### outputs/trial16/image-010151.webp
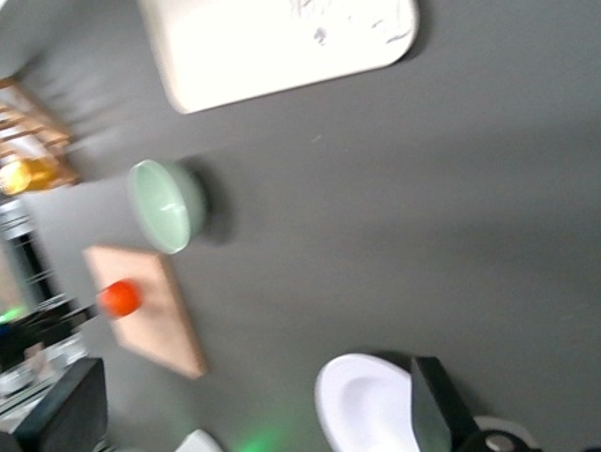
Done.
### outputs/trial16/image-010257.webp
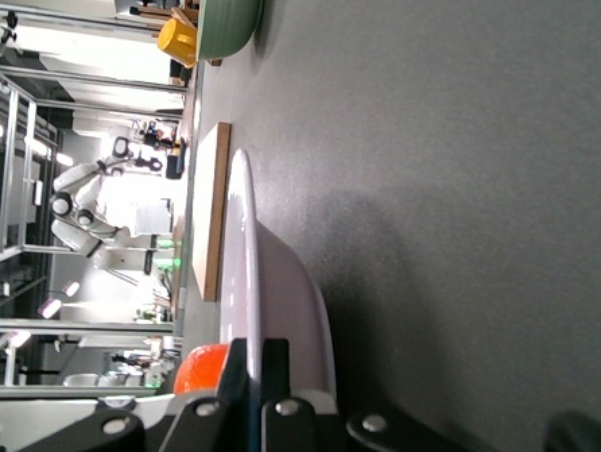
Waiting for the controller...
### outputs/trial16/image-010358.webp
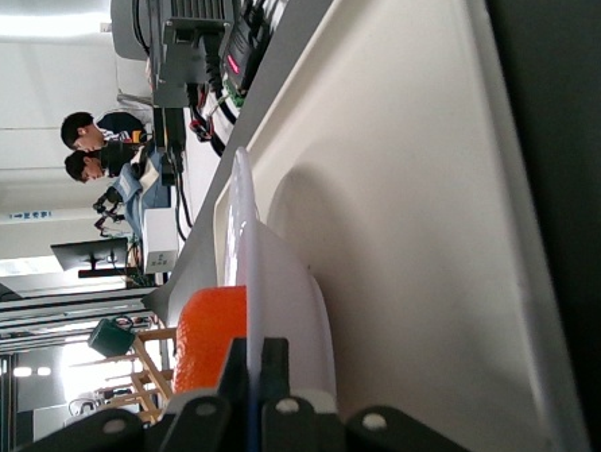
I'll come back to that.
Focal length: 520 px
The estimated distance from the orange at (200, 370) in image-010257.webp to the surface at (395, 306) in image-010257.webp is 8.3 centimeters.
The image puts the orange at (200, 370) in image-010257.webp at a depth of 20.7 centimeters.
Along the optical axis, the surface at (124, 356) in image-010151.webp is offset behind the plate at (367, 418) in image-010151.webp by 63.2 centimeters.
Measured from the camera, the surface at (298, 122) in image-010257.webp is 31.8 centimeters away.
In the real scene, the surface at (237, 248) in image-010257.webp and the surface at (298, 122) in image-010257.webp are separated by 9.2 centimeters, point to point.
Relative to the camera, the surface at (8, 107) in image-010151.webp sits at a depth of 105.1 centimeters.
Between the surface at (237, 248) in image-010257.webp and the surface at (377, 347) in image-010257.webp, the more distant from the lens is the surface at (237, 248) in image-010257.webp.
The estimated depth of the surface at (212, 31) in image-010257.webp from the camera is 46.9 centimeters.
